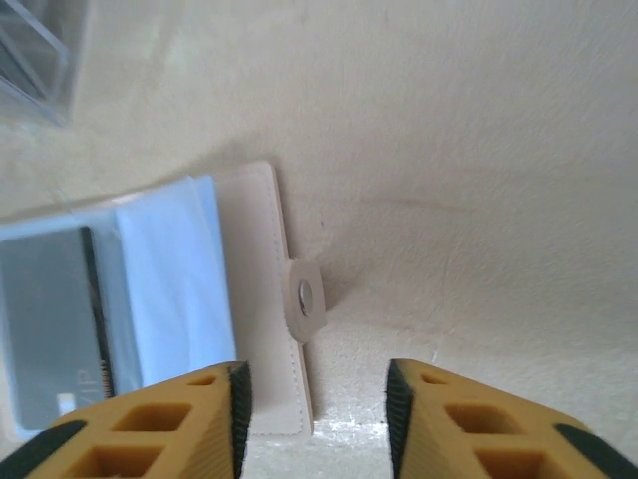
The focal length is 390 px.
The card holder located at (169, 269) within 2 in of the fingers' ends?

no

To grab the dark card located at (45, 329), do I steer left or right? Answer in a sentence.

To grasp the dark card located at (45, 329), the jaws have to slide left.

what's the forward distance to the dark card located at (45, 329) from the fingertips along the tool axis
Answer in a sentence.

The forward offset of the dark card located at (45, 329) from the gripper's fingertips along the tool axis is 6.5 cm.

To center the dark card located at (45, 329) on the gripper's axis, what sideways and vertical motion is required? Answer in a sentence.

Aligning the claw with the dark card located at (45, 329) in the gripper's own frame takes 12.1 cm to the left and 4.1 cm down.

